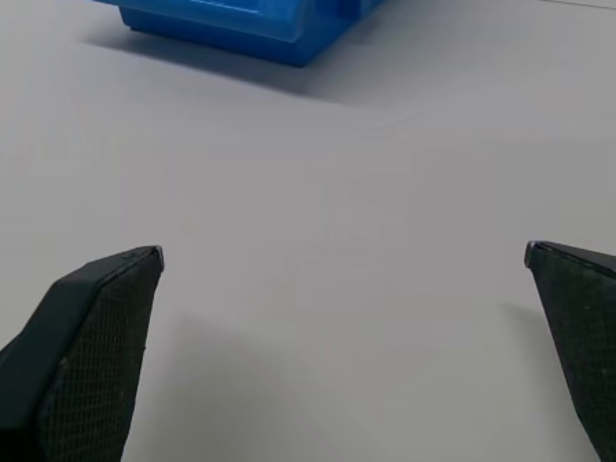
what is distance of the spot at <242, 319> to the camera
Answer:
Roughly 4.8 inches.
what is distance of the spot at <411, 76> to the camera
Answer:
Roughly 8.1 inches.
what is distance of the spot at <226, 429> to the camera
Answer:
Roughly 4.0 inches.
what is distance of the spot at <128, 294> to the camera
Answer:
Roughly 3.3 inches.
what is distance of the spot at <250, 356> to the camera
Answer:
Roughly 4.5 inches.
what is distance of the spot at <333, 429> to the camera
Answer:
Roughly 4.2 inches.
